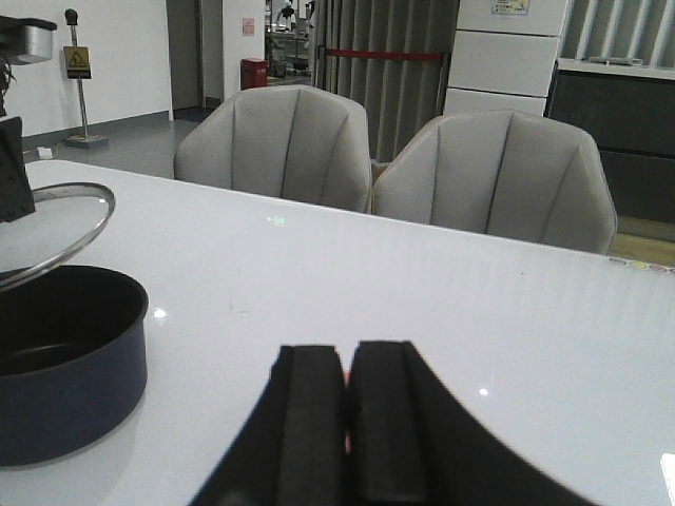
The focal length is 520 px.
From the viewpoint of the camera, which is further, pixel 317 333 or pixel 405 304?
pixel 405 304

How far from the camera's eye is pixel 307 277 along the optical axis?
0.70 meters

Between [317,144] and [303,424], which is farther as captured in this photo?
[317,144]

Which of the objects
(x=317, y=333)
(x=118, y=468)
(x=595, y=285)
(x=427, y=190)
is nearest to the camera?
(x=118, y=468)

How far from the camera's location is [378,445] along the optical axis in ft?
0.29

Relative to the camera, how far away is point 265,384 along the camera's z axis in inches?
19.05

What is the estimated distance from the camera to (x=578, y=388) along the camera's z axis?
515mm

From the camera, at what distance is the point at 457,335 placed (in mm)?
589

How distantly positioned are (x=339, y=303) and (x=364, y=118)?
0.68m

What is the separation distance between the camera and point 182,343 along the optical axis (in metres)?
0.54

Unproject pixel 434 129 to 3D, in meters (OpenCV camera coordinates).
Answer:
(0.221, -0.248, 1.154)

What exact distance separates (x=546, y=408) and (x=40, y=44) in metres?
0.53

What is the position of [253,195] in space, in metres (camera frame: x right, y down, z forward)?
(-0.155, -0.087, 0.999)

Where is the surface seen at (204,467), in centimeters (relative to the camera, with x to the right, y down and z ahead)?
(-9.8, 17.1, 39.6)

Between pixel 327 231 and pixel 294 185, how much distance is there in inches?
17.43

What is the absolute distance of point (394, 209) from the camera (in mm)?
1125

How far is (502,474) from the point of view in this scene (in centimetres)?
7.4

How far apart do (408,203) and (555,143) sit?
12.66 inches

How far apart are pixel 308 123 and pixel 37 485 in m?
1.00

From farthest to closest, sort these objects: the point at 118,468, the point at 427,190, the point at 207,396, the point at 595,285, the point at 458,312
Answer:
the point at 427,190
the point at 595,285
the point at 458,312
the point at 207,396
the point at 118,468

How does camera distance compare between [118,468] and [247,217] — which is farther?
[247,217]

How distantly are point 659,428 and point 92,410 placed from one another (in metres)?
0.48

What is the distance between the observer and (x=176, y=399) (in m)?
0.46
